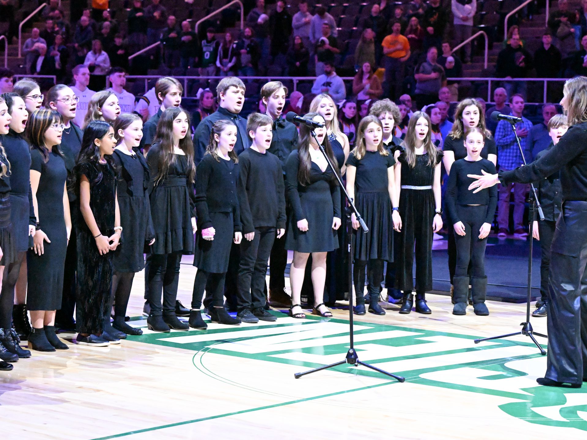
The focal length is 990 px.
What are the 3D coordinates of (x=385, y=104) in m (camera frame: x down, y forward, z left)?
(-0.86, 7.40, -0.69)

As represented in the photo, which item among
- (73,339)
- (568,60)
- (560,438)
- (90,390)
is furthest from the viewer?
(568,60)

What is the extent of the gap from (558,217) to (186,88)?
880 cm

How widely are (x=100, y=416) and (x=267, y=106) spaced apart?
3.48m

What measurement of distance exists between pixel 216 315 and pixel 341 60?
8.41 metres

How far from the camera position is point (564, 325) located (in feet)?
16.8

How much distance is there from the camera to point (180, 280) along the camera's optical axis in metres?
8.98

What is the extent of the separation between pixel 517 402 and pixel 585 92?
5.44ft

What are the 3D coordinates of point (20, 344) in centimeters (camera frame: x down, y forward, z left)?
(76, 604, 166)

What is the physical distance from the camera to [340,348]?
20.0 feet

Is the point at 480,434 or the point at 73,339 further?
the point at 73,339

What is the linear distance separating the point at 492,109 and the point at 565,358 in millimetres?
7752

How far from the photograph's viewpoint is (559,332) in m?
5.15

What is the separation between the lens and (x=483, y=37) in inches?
574

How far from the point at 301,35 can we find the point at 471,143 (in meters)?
7.96

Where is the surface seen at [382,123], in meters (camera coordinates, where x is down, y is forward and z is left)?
(-0.72, 7.40, -0.67)

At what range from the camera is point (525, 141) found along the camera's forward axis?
11668mm

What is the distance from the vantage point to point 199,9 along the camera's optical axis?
57.8 feet

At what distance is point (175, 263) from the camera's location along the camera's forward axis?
6.65 metres

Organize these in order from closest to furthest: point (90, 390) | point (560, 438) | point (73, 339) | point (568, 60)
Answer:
point (560, 438), point (90, 390), point (73, 339), point (568, 60)

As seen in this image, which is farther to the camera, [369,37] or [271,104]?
[369,37]

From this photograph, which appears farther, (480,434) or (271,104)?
(271,104)

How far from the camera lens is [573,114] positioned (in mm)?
5200
